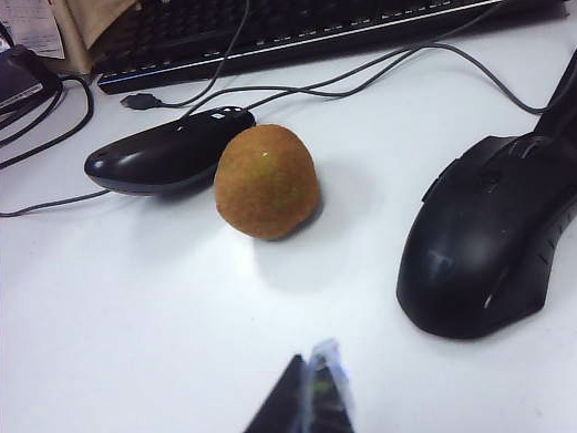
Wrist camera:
In the pointing direction, the distance still to close between the jaws and the fuzzy brown kiwi at (x=265, y=179) is 15.3 centimeters.
In the pointing direction, the distance still to close between the jaws and the upside-down mouse at (x=166, y=154) is 20.8 centimeters.
In the pointing direction, the distance still to close between the jaws and the bulky all-black mouse at (x=494, y=233) is 10.1 centimeters.
The lateral offset of the bulky all-black mouse at (x=494, y=233) from the gripper fingertips is 6.4 centimeters right.
For alignment with the fuzzy brown kiwi at (x=265, y=179), the direction of travel is left.
For alignment with the upside-down mouse at (x=166, y=154), the direction of travel is left.
